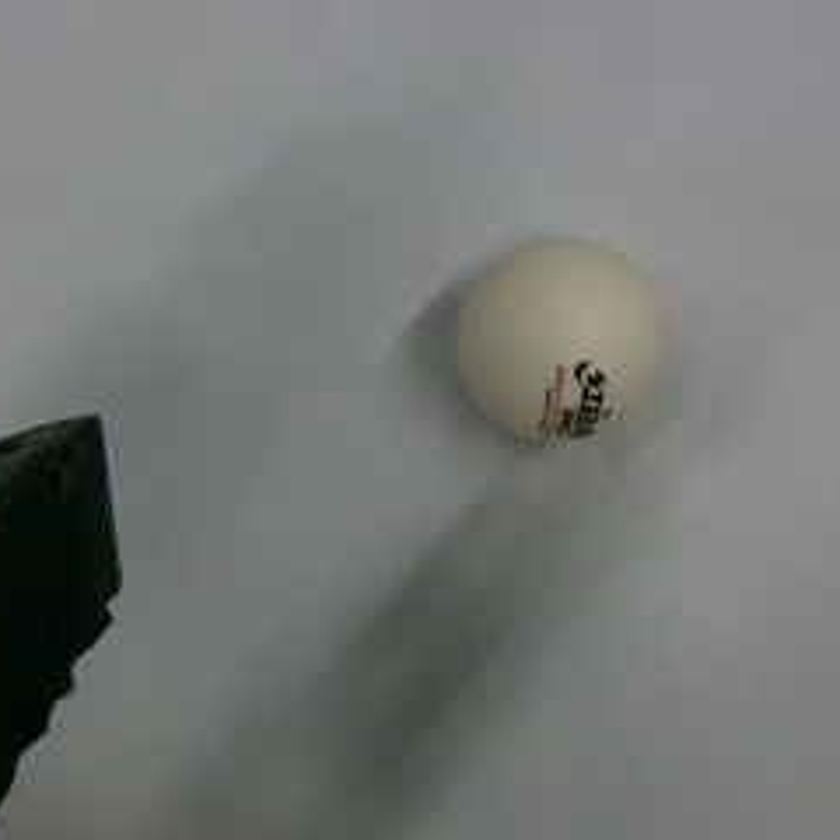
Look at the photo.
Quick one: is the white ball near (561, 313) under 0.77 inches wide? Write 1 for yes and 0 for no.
0
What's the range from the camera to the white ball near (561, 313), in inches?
About 5 inches.
